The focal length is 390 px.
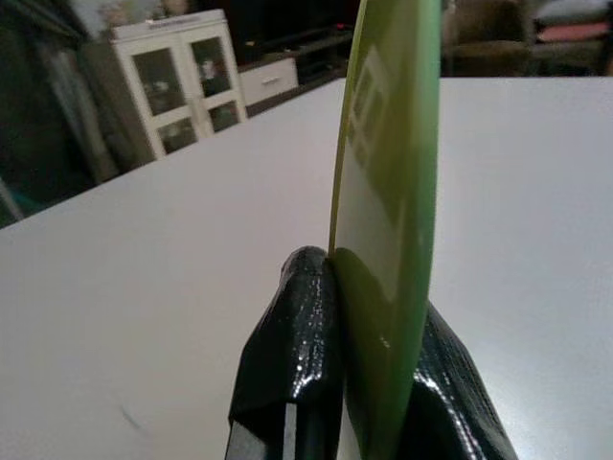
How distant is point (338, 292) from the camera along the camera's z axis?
0.257ft

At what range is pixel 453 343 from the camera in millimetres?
69

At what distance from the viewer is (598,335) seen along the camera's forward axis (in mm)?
239

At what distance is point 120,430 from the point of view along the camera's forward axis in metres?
0.240

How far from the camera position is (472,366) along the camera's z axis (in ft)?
0.227

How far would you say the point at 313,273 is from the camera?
75 millimetres

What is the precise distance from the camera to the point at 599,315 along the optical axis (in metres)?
0.253

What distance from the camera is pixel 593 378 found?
21.3 centimetres
